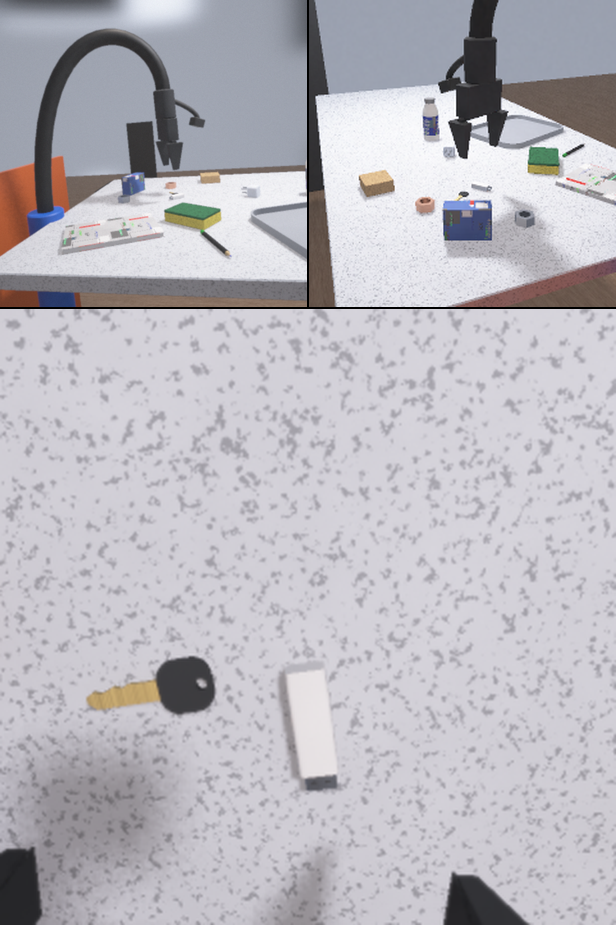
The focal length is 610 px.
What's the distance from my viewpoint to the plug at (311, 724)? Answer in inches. 7.7 inches.
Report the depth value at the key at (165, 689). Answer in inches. 8.0 inches.
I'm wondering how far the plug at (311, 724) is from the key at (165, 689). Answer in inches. 2.0 inches.
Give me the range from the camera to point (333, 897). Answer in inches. 8.7 inches.
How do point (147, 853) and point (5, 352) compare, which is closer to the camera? Point (5, 352).
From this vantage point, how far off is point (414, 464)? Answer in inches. 7.5 inches.
